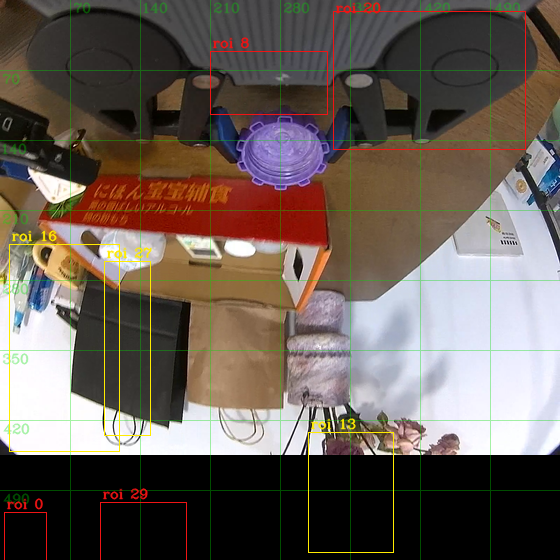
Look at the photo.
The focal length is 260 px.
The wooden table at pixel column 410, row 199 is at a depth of 10.4 inches.
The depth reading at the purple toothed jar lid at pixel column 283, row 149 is 5.6 inches.
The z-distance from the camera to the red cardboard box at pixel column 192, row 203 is 8.9 inches.
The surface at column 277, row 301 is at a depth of 16.0 inches.
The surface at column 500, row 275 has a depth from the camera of 26.9 inches.
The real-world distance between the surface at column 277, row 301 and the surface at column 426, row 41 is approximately 15.9 inches.
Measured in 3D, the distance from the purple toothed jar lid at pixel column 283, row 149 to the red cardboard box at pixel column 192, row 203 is 4.7 inches.
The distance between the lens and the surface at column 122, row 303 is 18.2 inches.
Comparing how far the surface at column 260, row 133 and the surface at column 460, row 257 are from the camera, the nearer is the surface at column 260, row 133.
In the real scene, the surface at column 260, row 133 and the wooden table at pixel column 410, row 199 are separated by 8.0 inches, point to point.
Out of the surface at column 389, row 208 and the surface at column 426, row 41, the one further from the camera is the surface at column 389, row 208.
